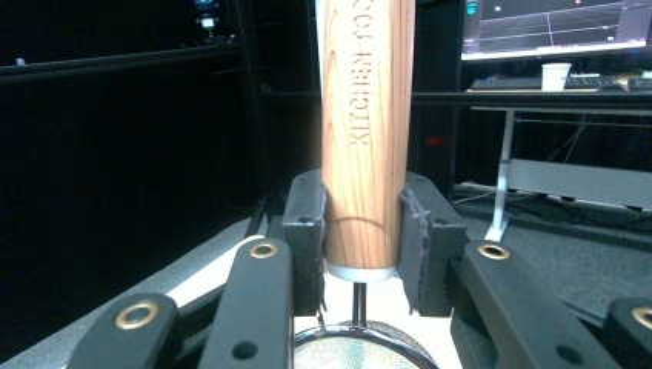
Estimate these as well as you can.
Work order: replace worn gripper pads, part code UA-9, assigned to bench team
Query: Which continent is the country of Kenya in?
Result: Kenya is in Africa.
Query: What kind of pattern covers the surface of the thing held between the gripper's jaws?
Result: Wood grain
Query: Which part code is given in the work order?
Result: UA-9
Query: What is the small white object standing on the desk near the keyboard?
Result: A cup
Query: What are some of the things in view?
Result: Gripper, utensil handle, desk, monitor, keyboard, white cup
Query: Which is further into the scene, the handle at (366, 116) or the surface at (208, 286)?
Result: The surface at (208, 286)
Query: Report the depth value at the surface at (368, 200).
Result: 4 inches
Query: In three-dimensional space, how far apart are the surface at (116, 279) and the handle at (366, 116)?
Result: 66 inches
